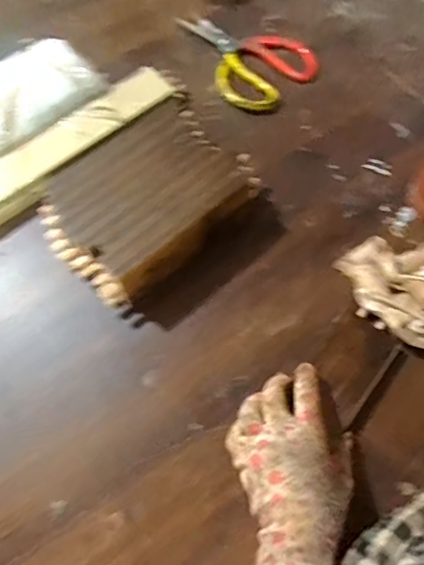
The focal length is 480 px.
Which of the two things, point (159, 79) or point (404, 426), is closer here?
point (404, 426)

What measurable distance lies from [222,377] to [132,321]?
11.0 centimetres

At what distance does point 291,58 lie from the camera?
0.638 m

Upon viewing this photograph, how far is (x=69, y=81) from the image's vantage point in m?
0.566

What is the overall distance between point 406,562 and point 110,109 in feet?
1.722

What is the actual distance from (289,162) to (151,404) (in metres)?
0.328

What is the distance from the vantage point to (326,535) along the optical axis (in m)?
0.350

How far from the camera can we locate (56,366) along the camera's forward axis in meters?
0.478

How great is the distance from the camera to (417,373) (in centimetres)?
46.9

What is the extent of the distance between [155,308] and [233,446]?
0.619 feet

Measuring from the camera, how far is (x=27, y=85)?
556 millimetres

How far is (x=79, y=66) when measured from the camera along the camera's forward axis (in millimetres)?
571

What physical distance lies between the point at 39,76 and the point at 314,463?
0.512 metres

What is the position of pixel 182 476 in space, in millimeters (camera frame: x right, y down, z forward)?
(-26, 174, 426)

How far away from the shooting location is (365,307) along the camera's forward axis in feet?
1.573

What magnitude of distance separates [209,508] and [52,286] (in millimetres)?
279

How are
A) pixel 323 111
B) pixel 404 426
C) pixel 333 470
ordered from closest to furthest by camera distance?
pixel 333 470, pixel 404 426, pixel 323 111

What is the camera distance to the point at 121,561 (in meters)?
0.403

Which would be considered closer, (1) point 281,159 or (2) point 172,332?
(2) point 172,332

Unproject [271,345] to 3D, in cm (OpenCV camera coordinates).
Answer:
(6.0, 6.4, 48.0)

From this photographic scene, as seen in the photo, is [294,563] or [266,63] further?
[266,63]

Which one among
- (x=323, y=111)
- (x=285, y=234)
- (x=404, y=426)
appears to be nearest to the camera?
(x=404, y=426)

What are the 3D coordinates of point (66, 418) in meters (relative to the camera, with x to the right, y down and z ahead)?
(-0.140, 0.132, 0.459)
